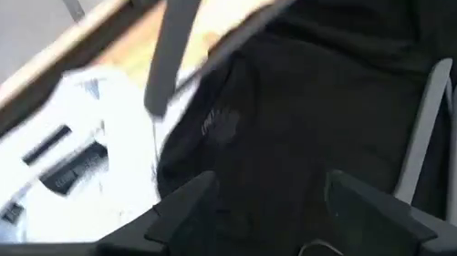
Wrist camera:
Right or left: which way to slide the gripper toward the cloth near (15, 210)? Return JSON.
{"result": "left"}
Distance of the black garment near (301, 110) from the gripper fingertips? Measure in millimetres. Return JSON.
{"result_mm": 252}
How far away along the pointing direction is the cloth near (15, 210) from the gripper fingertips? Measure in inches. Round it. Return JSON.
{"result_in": 5}
